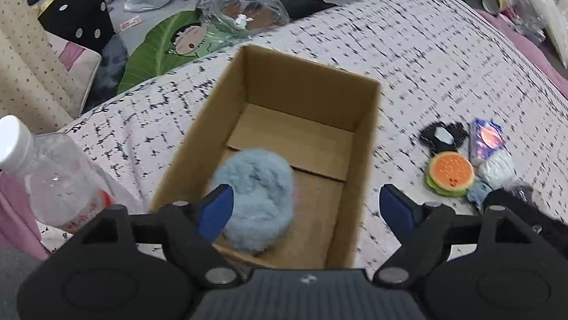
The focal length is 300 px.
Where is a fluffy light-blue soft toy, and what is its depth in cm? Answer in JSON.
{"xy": [257, 203], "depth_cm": 23.8}
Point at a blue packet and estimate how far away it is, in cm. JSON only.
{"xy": [487, 142], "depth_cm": 35.1}
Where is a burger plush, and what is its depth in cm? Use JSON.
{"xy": [451, 173], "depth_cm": 30.9}
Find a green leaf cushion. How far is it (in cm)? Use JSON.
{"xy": [160, 48], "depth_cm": 101.5}
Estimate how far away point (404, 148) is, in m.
0.359
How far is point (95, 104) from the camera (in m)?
0.821
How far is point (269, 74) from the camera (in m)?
0.324
